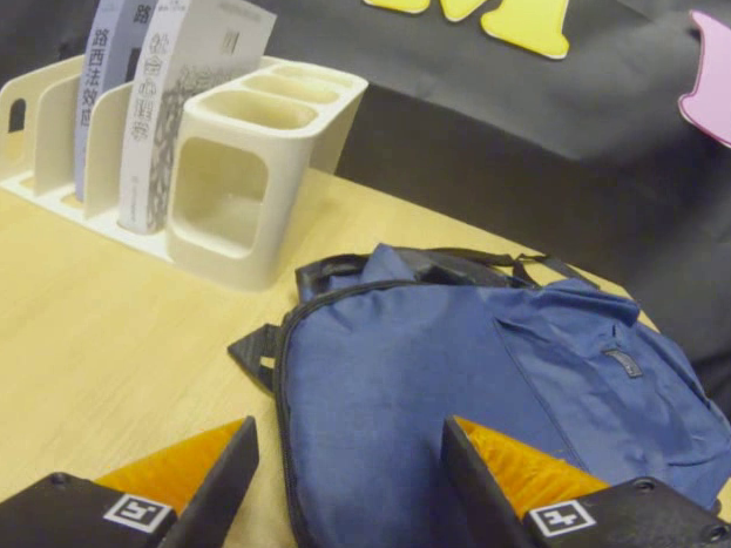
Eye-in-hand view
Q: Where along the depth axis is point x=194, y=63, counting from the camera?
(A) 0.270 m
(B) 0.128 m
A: (A) 0.270 m
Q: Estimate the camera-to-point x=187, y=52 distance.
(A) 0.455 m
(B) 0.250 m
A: (B) 0.250 m
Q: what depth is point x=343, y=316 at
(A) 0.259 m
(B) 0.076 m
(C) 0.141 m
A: (A) 0.259 m
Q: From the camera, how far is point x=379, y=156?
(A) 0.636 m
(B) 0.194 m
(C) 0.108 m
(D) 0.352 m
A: (A) 0.636 m
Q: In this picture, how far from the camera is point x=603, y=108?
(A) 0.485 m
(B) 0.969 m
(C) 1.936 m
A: (A) 0.485 m
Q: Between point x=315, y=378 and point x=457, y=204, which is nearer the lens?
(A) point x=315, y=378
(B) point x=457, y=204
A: (A) point x=315, y=378
